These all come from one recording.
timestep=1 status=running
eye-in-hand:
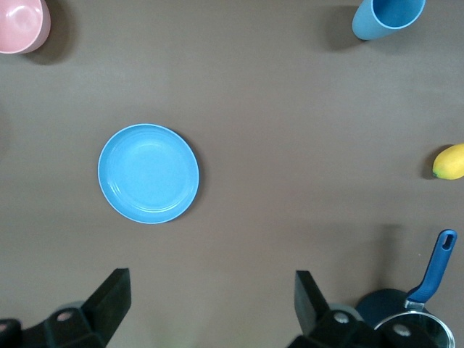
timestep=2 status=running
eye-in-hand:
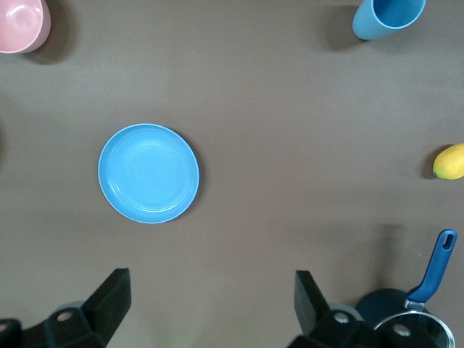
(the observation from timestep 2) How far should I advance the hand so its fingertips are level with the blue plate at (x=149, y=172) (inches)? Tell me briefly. 16 inches in the pointing direction.
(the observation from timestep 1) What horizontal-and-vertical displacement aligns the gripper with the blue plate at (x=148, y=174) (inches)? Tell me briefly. That's 6 inches left and 1 inch up.
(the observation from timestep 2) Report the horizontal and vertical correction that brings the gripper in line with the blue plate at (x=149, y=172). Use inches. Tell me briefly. Shift it 6 inches left and 1 inch up.
